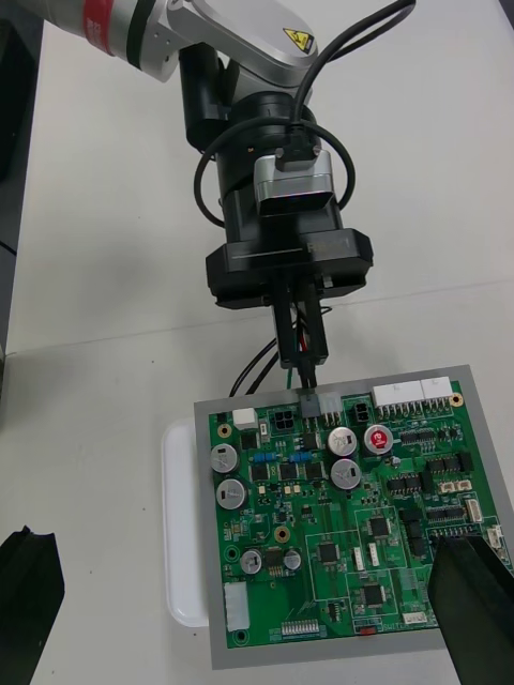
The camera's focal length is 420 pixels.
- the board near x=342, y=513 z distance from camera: 26.2 centimeters
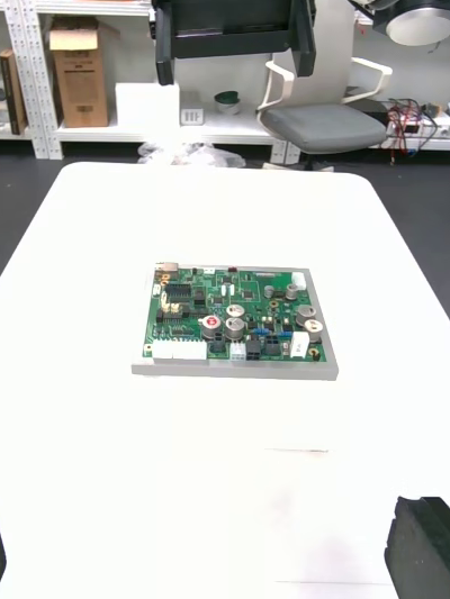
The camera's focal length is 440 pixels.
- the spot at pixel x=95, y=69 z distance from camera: 239.0 centimeters
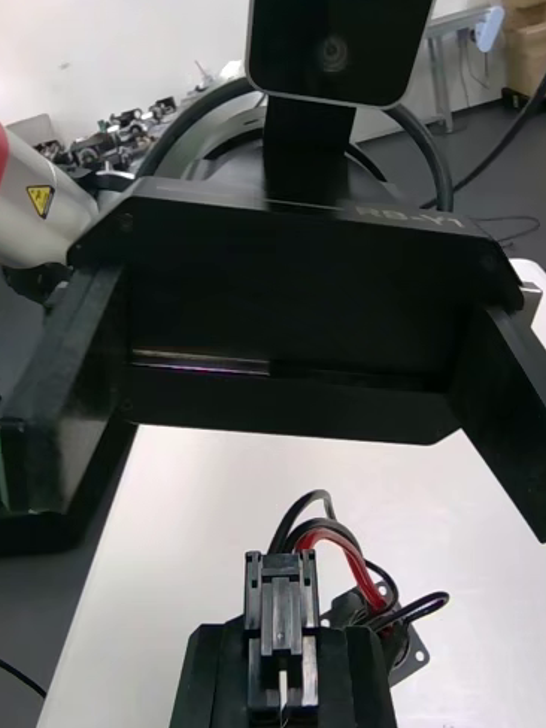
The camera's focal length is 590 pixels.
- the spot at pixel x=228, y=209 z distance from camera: 13.5 centimeters
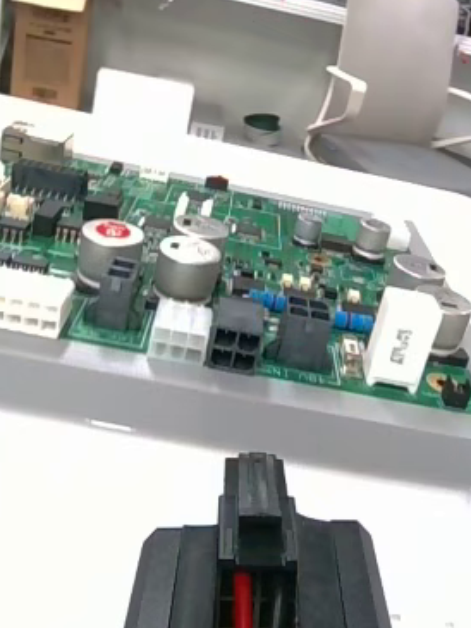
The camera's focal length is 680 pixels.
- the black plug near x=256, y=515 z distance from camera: 10.6 centimeters
